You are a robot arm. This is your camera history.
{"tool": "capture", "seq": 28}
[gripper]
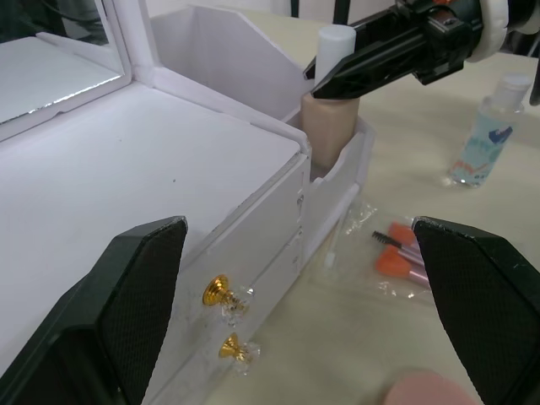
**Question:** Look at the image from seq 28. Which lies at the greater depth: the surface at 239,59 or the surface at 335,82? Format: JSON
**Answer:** {"estimate": "surface at 239,59"}

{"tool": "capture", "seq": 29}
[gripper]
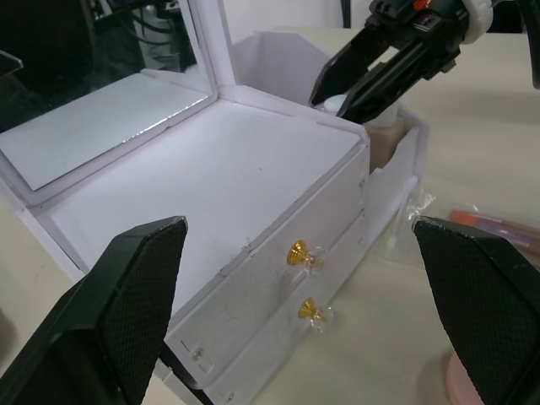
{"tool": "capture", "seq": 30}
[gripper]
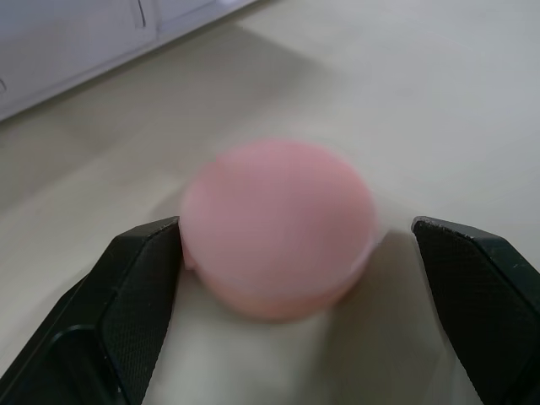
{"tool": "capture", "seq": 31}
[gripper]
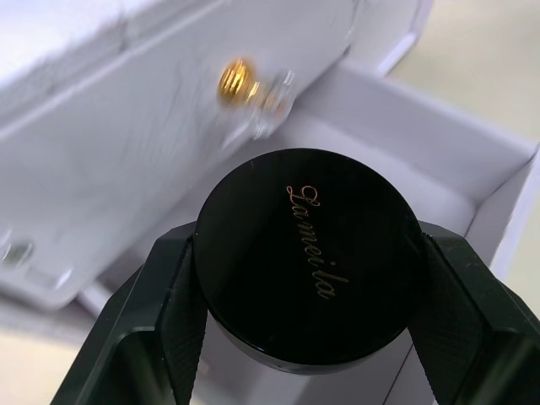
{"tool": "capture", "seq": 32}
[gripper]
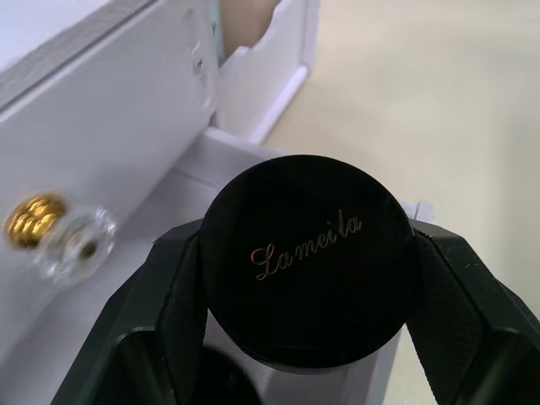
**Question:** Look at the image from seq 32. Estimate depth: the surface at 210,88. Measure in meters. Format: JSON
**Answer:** {"estimate_m": 0.123}

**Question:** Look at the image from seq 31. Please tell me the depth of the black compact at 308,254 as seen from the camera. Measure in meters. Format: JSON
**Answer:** {"estimate_m": 0.075}

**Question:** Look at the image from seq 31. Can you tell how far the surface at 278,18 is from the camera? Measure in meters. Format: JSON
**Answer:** {"estimate_m": 0.097}

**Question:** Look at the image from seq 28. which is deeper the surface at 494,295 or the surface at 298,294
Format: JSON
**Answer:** {"estimate": "surface at 298,294"}

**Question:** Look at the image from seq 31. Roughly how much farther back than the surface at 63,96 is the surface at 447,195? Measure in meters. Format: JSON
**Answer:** {"estimate_m": 0.100}

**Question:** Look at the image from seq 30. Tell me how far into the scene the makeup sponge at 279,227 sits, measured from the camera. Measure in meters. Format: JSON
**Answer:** {"estimate_m": 0.087}

